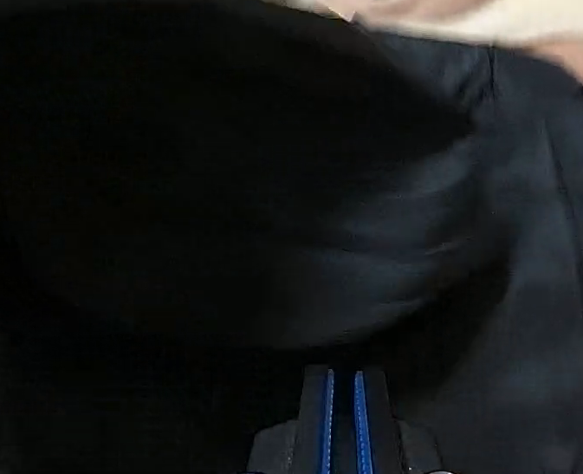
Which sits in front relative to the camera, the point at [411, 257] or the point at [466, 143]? the point at [411, 257]
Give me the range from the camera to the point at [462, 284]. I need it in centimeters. 16.1 centimeters
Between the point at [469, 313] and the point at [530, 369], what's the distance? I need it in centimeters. 2.6 centimeters
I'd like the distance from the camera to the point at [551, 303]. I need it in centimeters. 14.6 centimeters
